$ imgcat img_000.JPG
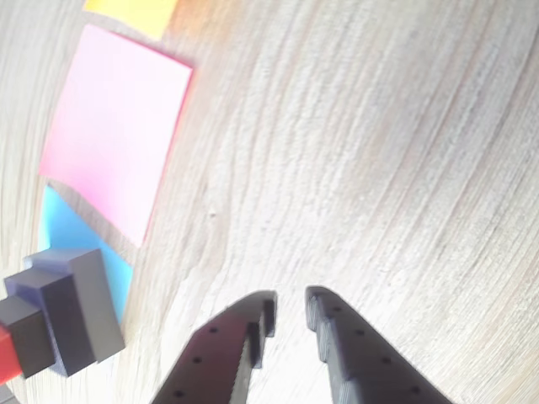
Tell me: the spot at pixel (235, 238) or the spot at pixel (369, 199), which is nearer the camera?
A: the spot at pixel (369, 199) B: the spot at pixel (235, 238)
A

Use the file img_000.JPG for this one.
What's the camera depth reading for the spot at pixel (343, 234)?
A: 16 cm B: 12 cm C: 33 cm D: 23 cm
A

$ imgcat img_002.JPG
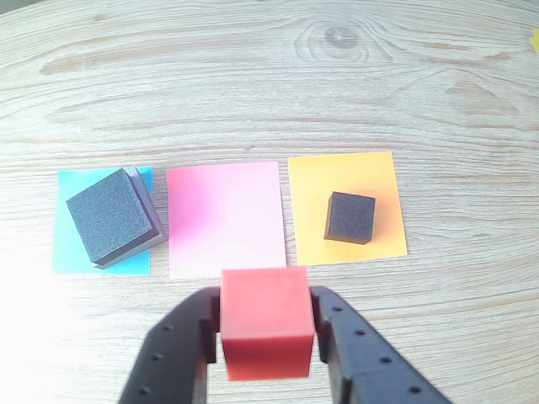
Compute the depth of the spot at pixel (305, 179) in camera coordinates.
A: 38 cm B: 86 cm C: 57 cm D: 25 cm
D

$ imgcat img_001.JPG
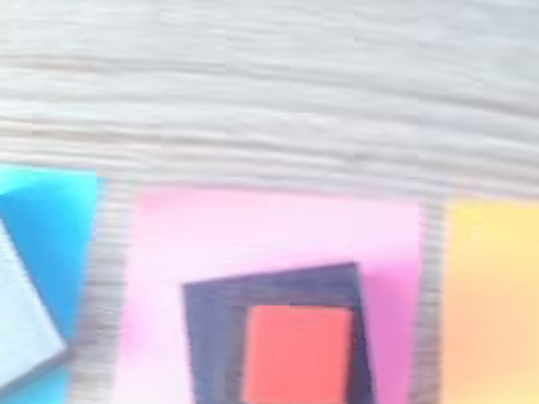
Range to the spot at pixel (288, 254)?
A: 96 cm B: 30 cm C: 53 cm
B

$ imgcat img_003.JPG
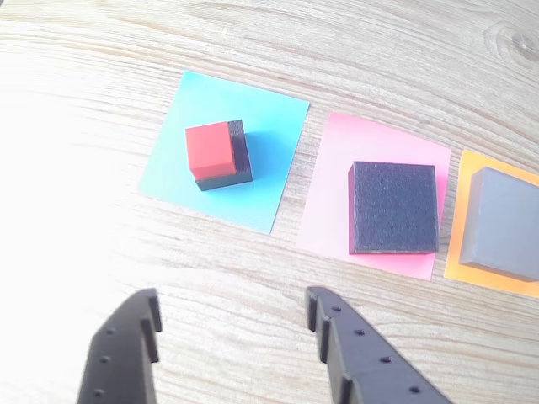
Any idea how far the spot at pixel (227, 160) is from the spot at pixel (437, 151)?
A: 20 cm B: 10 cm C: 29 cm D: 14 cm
C

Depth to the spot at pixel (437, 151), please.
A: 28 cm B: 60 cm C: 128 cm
A

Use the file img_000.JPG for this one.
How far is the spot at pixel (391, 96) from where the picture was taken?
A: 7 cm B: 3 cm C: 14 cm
C

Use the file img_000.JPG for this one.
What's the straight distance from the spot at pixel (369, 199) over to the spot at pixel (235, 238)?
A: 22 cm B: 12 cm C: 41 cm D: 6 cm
B

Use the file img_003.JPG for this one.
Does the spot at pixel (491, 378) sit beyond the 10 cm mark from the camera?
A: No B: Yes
B

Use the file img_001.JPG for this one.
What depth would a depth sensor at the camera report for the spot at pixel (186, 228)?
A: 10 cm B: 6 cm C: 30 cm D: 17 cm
C

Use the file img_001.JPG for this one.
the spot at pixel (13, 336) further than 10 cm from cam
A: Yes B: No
A

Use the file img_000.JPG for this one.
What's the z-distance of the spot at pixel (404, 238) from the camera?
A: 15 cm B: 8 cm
A

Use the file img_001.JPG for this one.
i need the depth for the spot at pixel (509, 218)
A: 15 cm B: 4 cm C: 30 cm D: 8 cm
C

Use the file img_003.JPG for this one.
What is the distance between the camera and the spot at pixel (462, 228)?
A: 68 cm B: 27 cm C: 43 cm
B

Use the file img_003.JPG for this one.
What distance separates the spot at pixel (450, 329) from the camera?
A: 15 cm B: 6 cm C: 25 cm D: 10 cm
C

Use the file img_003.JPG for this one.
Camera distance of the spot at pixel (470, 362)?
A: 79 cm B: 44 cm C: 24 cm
C

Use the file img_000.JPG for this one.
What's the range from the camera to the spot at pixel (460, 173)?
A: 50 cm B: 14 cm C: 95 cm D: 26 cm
B

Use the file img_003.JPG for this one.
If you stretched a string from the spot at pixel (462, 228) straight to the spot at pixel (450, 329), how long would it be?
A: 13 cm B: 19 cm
A

